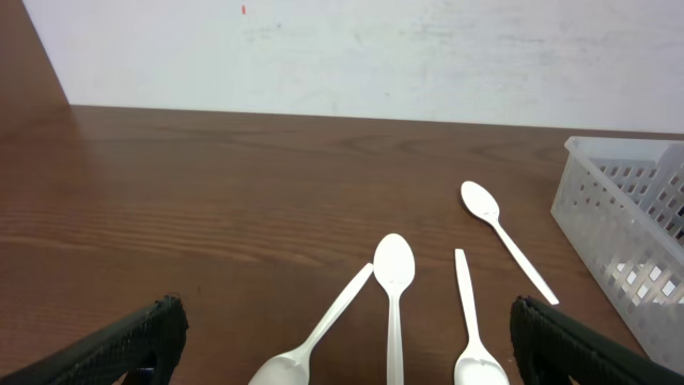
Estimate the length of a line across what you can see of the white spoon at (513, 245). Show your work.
True size ≈ 16.0 cm
Endpoints: (464, 183), (557, 299)
Size in pixels = √((557 - 464)² + (299 - 183)²) = 149 px
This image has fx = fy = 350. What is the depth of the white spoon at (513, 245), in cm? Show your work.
Depth = focal length × true size / size in pixels = 350 × 16.0 / 149 = 37.6 cm
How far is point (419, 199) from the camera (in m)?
0.42
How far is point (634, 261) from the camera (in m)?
0.27
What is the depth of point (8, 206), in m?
0.39
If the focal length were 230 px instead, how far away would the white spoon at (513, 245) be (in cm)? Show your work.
Depth = focal length × true size / size in pixels = 230 × 16.0 / 149 = 24.7 cm
